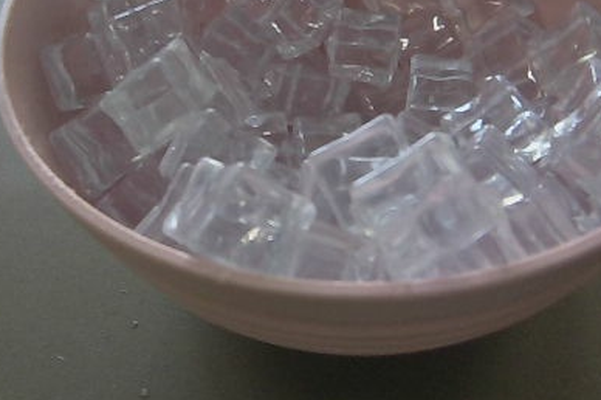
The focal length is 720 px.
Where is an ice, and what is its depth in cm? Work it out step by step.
Pixel: (364, 44)
Edges: (327, 42), (399, 52)
Size in the image = √((399 − 327)² + (52 − 42)²) = 73 px
Physical size ≈ 2.6 cm
Depth = focal length × physical size / size in the image = 720 × 2.6 / 73 = 25.6 cm
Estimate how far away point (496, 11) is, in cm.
26.0
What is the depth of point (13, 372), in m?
0.234
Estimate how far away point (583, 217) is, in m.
0.172
